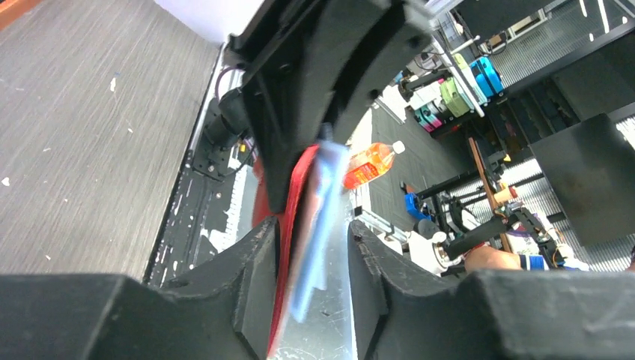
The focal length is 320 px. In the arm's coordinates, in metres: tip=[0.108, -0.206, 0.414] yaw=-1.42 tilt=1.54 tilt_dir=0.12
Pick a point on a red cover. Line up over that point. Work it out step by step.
Red cover: at (300, 172)
Spot straight below the gripper: (311, 220)
Offset right in the picture ~ -0.010 m
Offset up in the picture ~ 0.021 m
Picture right, in the arm's axes = (cos(yaw), sin(yaw)) = (cos(-1.42), sin(-1.42)) = (0.150, -0.989)
Picture up, in the arm's axes = (-sin(yaw), cos(yaw)) = (0.989, 0.150)
Move = offset right * picture right + offset up * picture up = -0.010 * (0.150, -0.989) + 0.021 * (0.989, 0.150) = (0.019, 0.013) m
New position = tip + move = (0.108, -0.206) + (0.019, 0.013) = (0.127, -0.193) m
Length of the move = sqrt(0.019**2 + 0.013**2) = 0.023 m
Lined up to begin with (within 0.02 m)? 0.023 >= 0.02, so no
